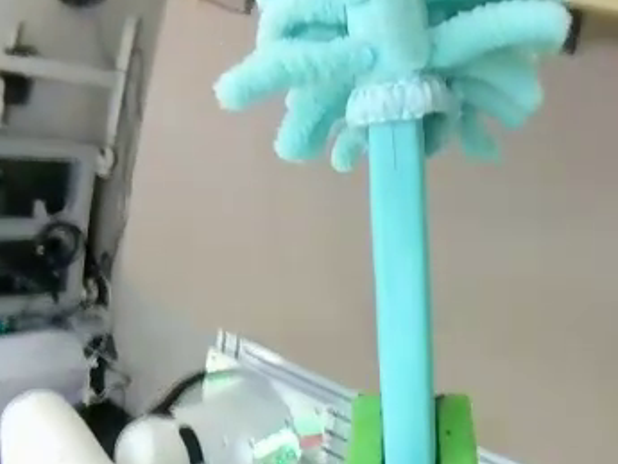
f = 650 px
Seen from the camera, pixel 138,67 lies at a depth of 227 centimetres.
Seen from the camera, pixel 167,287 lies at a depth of 87 centimetres.
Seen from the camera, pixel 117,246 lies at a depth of 229 centimetres.
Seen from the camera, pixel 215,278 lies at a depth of 82 centimetres.
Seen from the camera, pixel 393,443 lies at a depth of 11 centimetres.
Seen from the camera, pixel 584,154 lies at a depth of 55 centimetres.
